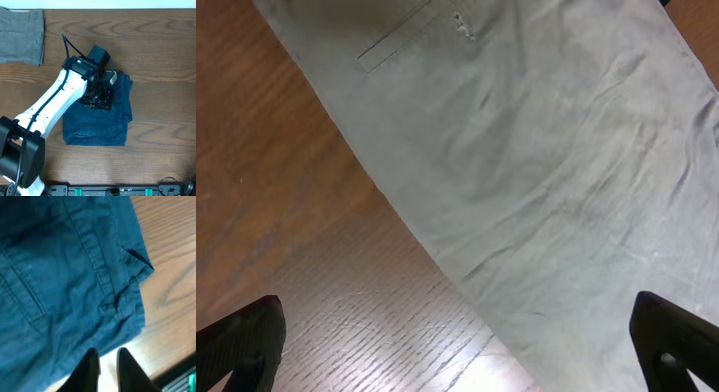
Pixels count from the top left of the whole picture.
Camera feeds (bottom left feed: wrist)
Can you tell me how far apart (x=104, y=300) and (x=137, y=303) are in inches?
1.88

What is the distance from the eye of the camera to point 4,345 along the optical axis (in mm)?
180

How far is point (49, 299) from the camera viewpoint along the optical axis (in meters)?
0.179

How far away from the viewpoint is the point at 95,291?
0.638 feet

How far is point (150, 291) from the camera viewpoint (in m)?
0.228

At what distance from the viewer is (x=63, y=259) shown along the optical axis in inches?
6.64

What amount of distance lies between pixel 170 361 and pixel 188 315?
0.096m

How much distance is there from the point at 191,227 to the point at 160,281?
7.6 centimetres

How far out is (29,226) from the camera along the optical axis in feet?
0.490

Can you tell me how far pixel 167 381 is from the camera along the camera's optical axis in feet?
1.020

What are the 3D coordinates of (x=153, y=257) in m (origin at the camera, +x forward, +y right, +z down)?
(0.208, 0.066, -0.044)

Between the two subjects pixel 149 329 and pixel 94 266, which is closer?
pixel 94 266

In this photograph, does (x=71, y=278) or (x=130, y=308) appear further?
(x=130, y=308)

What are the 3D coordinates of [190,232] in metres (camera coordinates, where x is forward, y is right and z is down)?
(0.213, 0.115, -0.077)

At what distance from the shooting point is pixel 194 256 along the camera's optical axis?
9.13 inches

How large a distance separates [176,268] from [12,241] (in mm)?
192

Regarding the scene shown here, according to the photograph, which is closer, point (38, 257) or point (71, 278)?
point (38, 257)
